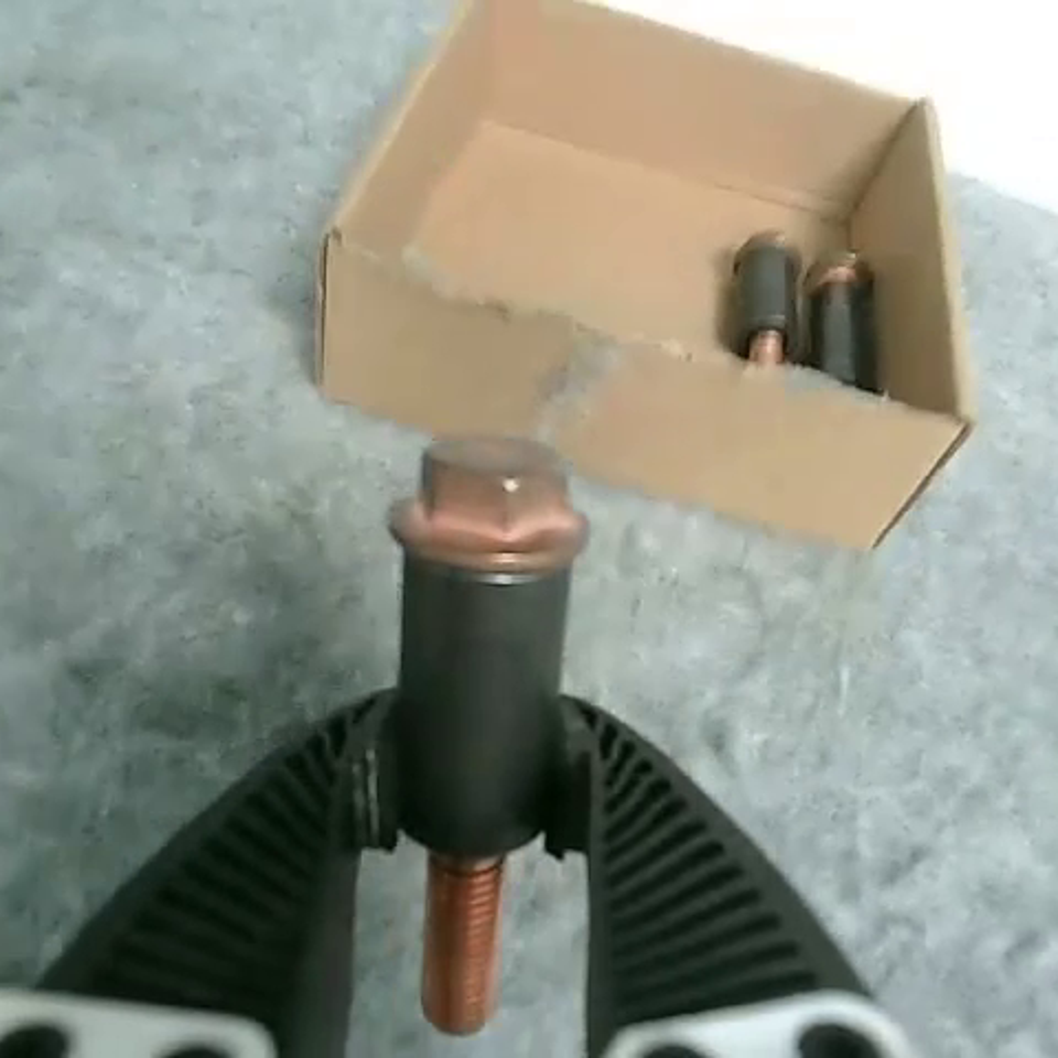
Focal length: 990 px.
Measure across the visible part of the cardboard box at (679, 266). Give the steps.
Physical size ≈ 14.8 cm
Endpoints: (357, 174), (963, 348)
Size in the image = √((963 − 357)² + (348 − 174)²) = 630 px
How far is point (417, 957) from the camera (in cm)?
17.9
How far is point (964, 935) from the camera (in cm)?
20.2
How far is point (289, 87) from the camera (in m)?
0.340
